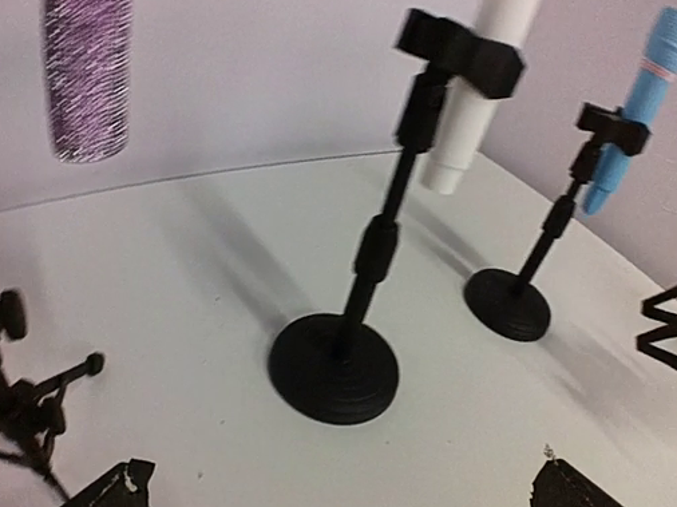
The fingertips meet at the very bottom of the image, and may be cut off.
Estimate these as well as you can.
Is the tripod near (23, 410) less than 47 cm from where the fingers end? Answer yes or no.
Yes
